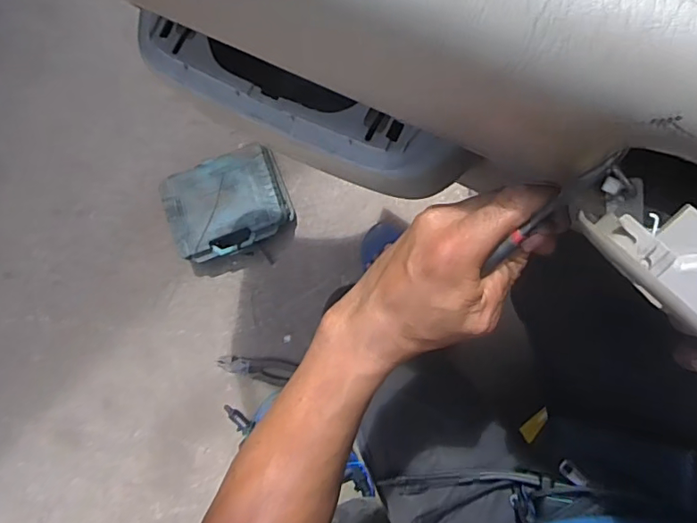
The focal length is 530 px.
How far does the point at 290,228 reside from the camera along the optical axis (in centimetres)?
109.6

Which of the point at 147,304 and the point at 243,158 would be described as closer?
the point at 243,158

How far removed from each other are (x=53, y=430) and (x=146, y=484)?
23.7 centimetres

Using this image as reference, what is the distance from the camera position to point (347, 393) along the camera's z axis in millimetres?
322

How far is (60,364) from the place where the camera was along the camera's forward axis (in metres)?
1.195

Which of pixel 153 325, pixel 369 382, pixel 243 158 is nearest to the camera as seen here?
pixel 369 382

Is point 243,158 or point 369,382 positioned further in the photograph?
point 243,158

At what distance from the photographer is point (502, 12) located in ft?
0.604

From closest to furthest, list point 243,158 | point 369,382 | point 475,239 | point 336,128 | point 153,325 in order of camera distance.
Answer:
point 475,239
point 369,382
point 336,128
point 243,158
point 153,325

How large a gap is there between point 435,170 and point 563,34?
24.4 centimetres

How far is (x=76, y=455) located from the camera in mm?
1209

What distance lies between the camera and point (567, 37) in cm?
18.0

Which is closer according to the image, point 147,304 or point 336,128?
point 336,128

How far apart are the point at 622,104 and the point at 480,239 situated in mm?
97

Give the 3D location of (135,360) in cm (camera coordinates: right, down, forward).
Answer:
(-44.6, 20.7, 115.4)

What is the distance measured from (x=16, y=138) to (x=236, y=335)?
25.37 inches

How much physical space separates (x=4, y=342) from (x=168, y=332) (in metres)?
0.378

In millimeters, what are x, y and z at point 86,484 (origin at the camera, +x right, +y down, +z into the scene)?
(-573, 489, 1213)

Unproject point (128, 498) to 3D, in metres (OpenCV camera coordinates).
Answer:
(-0.473, 0.511, 1.186)

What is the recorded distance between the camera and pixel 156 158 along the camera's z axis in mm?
1107

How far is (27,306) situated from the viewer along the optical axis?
119.3cm

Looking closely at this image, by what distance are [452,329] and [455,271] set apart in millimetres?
38

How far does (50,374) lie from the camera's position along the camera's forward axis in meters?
1.202
